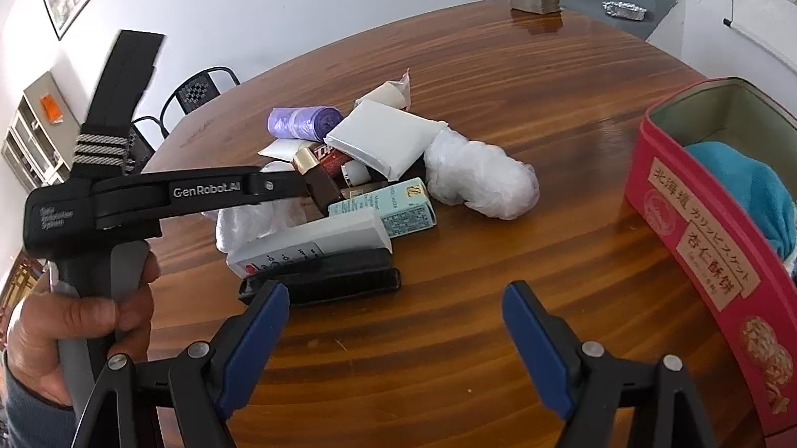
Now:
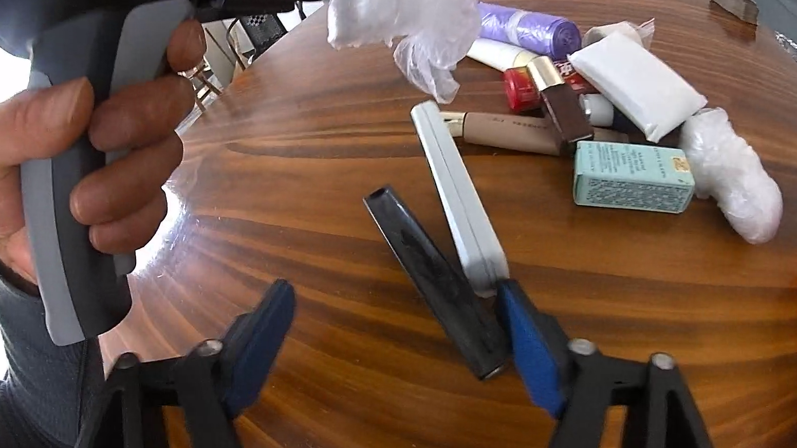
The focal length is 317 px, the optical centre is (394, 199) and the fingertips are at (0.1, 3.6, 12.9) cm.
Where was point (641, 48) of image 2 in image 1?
[383, 106]
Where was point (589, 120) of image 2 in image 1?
[347, 184]
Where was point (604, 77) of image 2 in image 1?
[348, 146]
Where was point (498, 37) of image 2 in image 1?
[286, 136]
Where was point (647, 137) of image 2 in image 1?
[388, 179]
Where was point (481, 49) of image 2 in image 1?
[277, 148]
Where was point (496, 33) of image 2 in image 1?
[284, 133]
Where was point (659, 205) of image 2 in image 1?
[407, 228]
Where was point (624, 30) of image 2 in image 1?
[376, 94]
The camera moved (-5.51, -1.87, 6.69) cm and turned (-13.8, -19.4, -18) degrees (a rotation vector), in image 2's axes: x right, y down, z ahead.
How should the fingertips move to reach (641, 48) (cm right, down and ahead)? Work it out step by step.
Match in image 1: (383, 106)
Lens distortion: too large to triangulate
Depth by eye ≈ 13.3 cm
Right of the camera ≈ 15.1 cm
Down from the camera ≈ -9.3 cm
Offset = (right, down, depth) − fingertips = (15.1, -9.3, 13.3) − (0.1, 3.6, 12.9) = (15.0, -12.9, 0.4) cm
Would closing now pinch that exact spot? no
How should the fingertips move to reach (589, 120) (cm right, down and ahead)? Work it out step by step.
Match in image 1: (347, 184)
Lens distortion: too large to triangulate
Depth by eye ≈ 15.5 cm
Right of the camera ≈ 11.4 cm
Down from the camera ≈ -4.6 cm
Offset = (right, down, depth) − fingertips = (11.4, -4.6, 15.5) − (0.1, 3.6, 12.9) = (11.3, -8.2, 2.6) cm
Would closing now pinch that exact spot? no
